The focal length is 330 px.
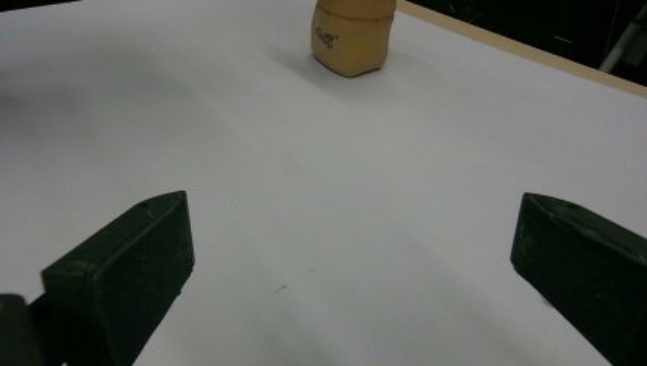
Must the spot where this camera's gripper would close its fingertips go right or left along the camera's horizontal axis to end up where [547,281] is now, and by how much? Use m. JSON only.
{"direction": "right", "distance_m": 0.046}

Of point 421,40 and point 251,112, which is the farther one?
point 421,40

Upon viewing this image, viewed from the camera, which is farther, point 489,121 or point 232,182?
point 489,121

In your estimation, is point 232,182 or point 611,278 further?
point 232,182

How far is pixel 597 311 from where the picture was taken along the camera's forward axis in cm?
6.8

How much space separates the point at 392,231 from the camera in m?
0.20

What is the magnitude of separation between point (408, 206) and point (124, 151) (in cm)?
20.9

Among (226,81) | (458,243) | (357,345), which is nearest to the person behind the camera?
(357,345)

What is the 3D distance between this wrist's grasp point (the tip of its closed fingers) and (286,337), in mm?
84

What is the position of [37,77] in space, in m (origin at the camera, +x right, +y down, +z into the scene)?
(-0.275, -0.102, 0.317)

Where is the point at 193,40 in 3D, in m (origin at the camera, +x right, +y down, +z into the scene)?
(-0.152, -0.167, 0.387)

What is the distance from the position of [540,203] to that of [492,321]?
109 mm

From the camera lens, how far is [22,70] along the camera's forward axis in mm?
323

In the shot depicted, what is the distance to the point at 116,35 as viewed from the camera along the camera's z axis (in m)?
0.39

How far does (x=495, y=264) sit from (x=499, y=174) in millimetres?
80

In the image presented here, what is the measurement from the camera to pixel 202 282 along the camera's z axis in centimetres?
17.4

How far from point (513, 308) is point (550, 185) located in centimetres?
11.0

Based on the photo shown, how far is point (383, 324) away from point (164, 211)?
0.406ft

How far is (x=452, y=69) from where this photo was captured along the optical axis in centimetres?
35.3

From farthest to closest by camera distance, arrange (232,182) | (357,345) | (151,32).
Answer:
(151,32)
(232,182)
(357,345)

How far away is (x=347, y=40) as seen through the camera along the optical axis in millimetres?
306

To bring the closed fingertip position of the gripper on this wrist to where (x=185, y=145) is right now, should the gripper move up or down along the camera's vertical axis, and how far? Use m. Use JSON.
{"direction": "up", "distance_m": 0.035}

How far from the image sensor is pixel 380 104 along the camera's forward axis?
302mm

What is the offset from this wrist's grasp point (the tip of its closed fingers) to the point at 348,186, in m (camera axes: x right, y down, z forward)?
(0.009, -0.004, 0.115)

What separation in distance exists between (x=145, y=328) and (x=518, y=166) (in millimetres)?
258

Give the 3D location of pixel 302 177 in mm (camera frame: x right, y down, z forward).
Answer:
(-14, -3, 232)

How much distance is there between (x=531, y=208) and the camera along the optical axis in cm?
8.4
